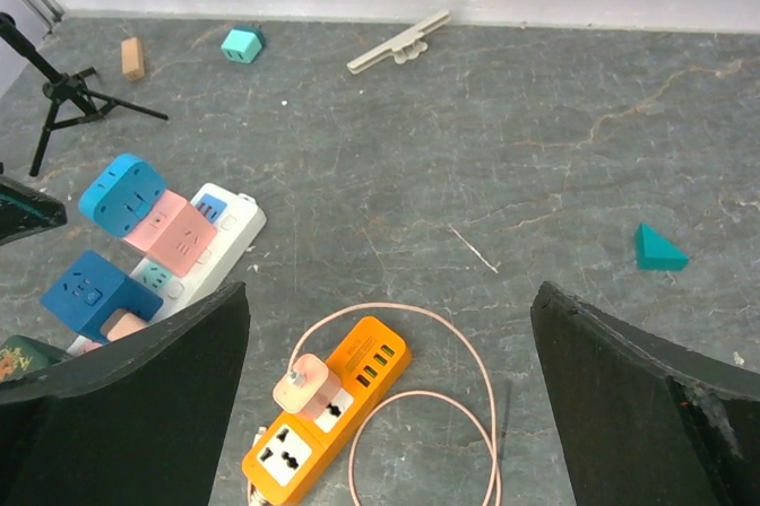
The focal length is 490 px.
If the pink plug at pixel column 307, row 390 and the pink block at pixel column 173, row 235 were accidentally swapped, on which side of the pink block at pixel column 173, row 235 would the pink plug then be, right or left?
a) left
b) right
a) left
Reading across the image the way English is read, which one comes earlier, the pink plug or the pink block at pixel column 173, row 235?
a) the pink block
b) the pink plug
a) the pink block
If objects in the photo were listed from top to bottom, which of the pink block at pixel column 173, row 235 or the orange power strip would come later?
a) the orange power strip
b) the pink block
a) the orange power strip
